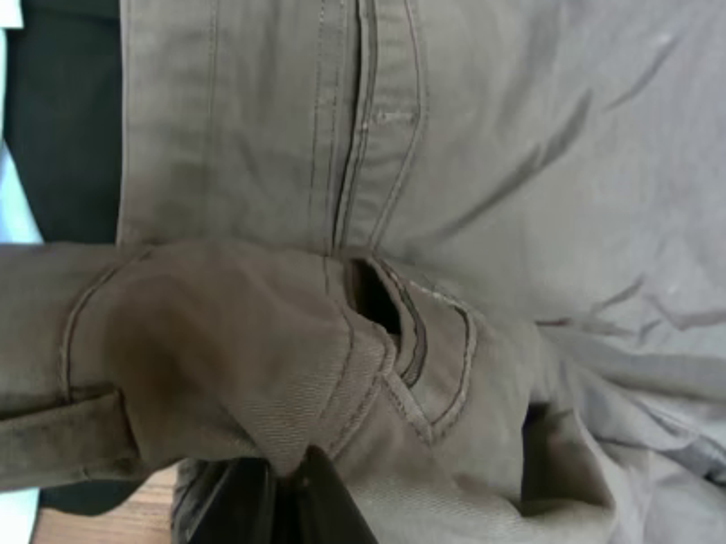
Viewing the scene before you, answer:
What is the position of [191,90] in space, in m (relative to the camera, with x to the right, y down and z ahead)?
(-0.078, -0.082, 0.256)

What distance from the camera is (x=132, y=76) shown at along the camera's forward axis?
247mm

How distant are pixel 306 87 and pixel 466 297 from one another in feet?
0.416

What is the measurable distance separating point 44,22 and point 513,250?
0.782 ft

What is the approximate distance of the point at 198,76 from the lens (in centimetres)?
25.6

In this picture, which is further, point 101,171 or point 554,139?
point 554,139

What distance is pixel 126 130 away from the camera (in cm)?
25.1

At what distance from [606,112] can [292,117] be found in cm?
14.6

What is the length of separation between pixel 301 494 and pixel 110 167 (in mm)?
224

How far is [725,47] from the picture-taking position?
0.285 metres

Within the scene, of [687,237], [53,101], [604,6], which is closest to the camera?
[53,101]

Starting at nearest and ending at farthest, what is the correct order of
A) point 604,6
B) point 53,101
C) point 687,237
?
1. point 53,101
2. point 604,6
3. point 687,237

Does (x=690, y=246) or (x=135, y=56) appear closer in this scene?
(x=135, y=56)

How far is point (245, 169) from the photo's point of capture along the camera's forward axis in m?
0.271

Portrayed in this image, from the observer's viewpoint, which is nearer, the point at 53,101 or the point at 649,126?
the point at 53,101

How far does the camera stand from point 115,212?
10.27 inches

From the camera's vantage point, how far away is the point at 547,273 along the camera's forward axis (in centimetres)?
29.9

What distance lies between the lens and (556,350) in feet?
0.981

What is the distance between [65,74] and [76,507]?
22.0 centimetres

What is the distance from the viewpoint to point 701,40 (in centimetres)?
28.3

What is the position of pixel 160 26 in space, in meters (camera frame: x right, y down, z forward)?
(-0.089, -0.109, 0.247)

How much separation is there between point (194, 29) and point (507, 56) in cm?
14.2

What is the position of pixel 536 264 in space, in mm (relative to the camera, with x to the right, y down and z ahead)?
(83, -4, 298)
